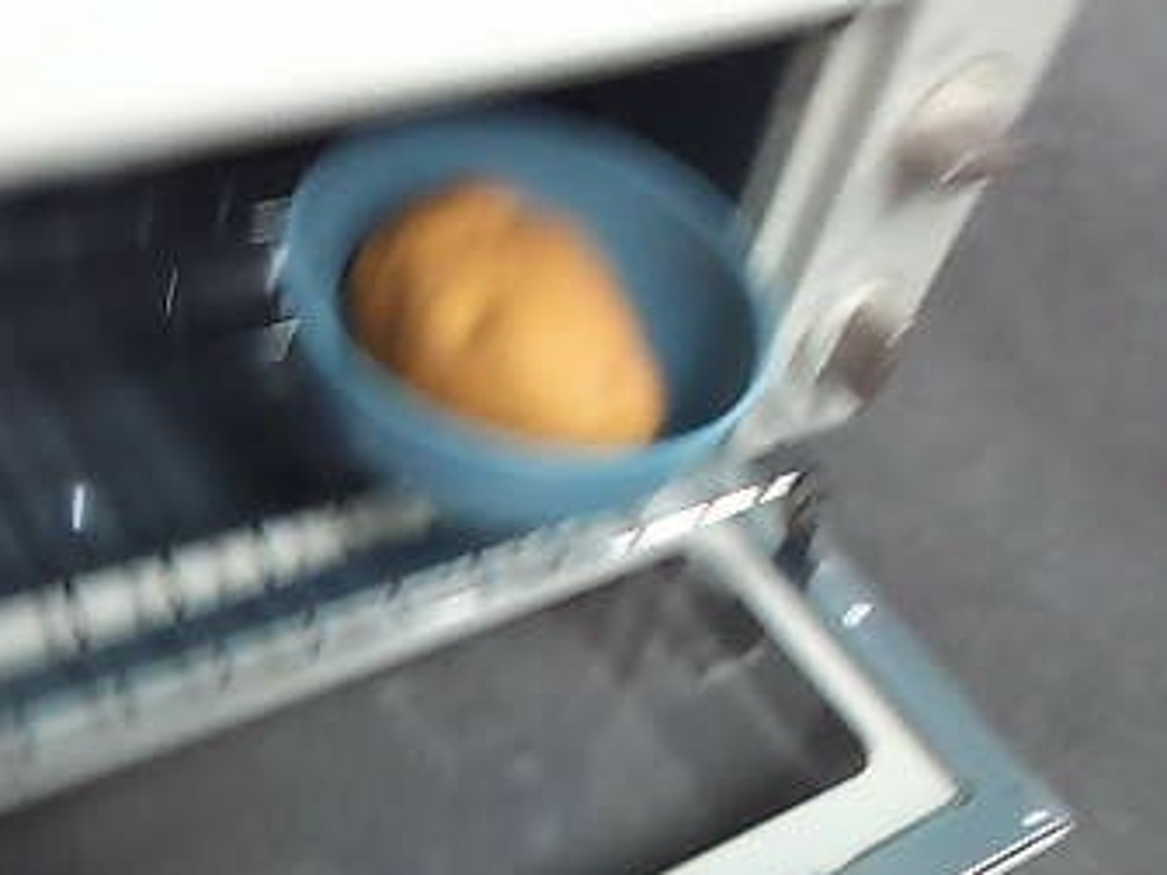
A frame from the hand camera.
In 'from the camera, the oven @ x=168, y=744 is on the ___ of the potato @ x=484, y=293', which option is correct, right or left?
left
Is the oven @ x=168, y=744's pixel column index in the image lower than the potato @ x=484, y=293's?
yes
